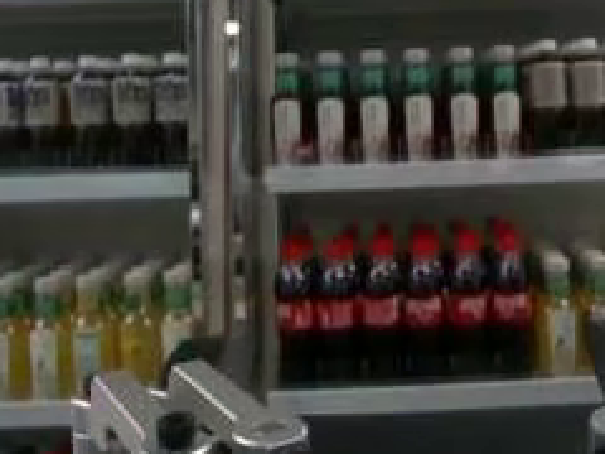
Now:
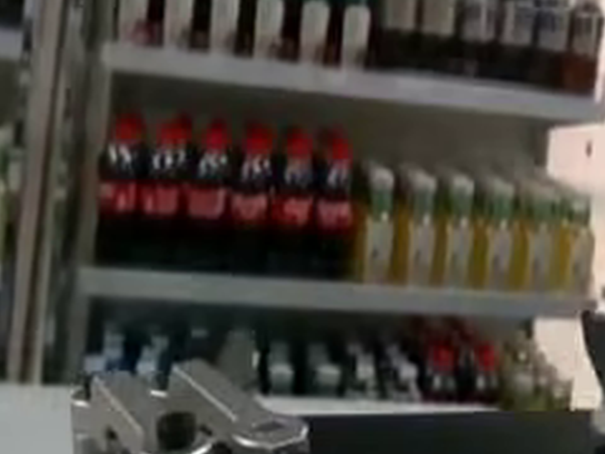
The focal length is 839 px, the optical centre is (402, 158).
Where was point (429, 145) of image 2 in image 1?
[603, 221]
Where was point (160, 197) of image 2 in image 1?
[335, 311]
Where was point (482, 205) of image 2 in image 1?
out of view
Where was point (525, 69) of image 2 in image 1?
out of view
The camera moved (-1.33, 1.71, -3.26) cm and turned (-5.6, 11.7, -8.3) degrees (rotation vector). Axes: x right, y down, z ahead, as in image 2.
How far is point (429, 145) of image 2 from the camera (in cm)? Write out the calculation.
In image 1: (603, 221)
Lens distortion: small
With the camera's turn undone = (603, 221) rotated by (5.6, -11.7, 8.3) degrees = (423, 154)
Disparity in y = 154 - 145 = 9 px, too small to triangulate
Depth by eye ≈ 177.6 cm
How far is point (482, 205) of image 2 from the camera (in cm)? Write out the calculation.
In image 1: out of view, so can't triangulate
Depth by eye ≈ 147.4 cm
